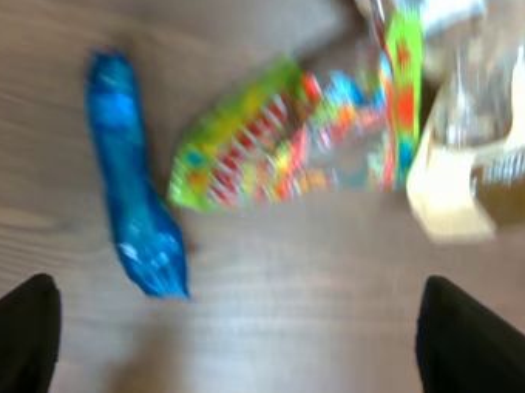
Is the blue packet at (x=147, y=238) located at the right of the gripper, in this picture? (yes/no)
no
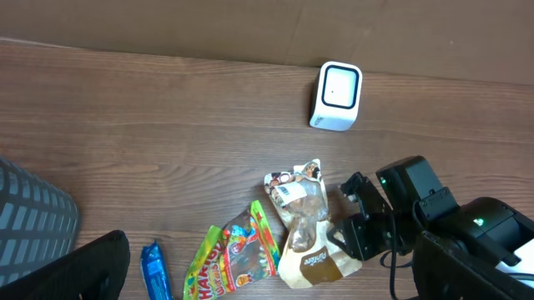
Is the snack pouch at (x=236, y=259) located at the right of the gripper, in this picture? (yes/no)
no
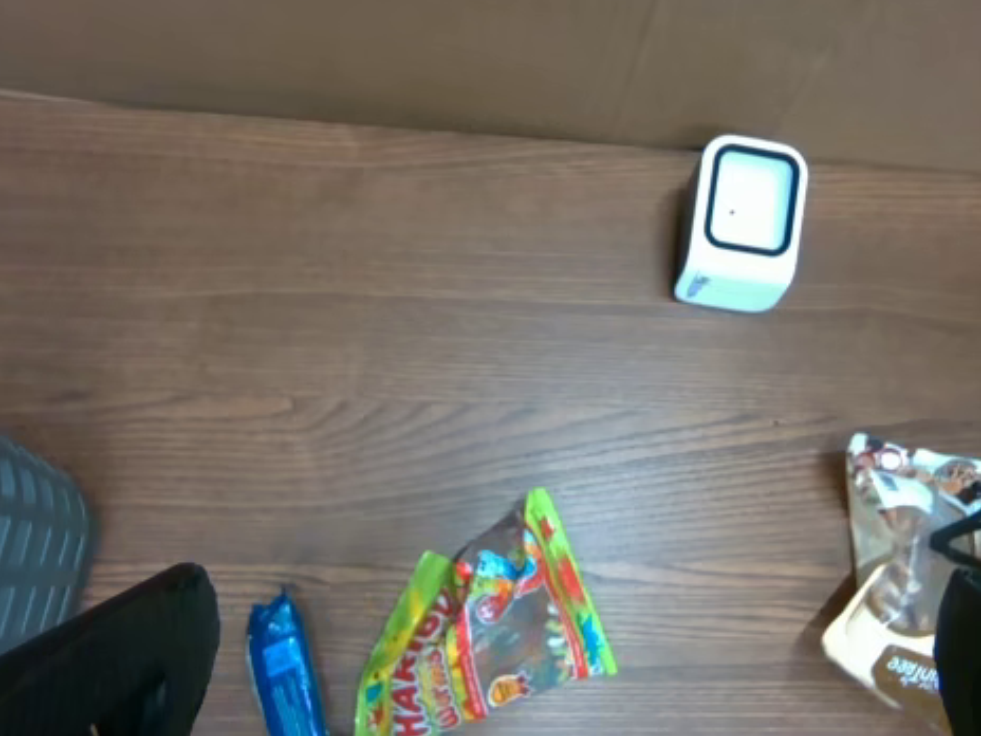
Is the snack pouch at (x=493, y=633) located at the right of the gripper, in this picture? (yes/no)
no
